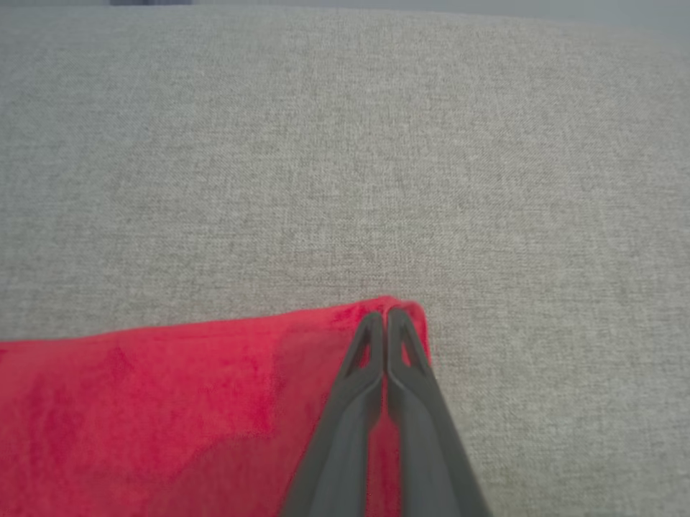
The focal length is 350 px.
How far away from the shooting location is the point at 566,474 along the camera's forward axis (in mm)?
96

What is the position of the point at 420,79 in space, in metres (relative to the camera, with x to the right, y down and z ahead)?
(0.033, -0.078, 0.157)

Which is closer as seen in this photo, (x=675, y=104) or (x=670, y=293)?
(x=670, y=293)

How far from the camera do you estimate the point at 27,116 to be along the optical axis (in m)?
0.150

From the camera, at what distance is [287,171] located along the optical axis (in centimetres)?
13.7

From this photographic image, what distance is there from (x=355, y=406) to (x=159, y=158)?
121 millimetres

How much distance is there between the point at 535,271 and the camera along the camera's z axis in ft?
0.395

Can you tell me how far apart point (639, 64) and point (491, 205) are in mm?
123

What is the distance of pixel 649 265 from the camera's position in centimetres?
12.1

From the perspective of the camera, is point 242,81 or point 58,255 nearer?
point 58,255

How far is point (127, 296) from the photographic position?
0.119m

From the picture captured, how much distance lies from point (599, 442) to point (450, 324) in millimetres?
59

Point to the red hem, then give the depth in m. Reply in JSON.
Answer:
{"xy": [205, 380], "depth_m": 0.104}

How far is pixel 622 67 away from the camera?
163mm

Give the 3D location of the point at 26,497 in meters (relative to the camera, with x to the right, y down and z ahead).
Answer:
(-0.085, 0.063, 0.092)

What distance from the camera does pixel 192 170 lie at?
13.8 centimetres

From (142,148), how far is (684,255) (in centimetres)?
21.1
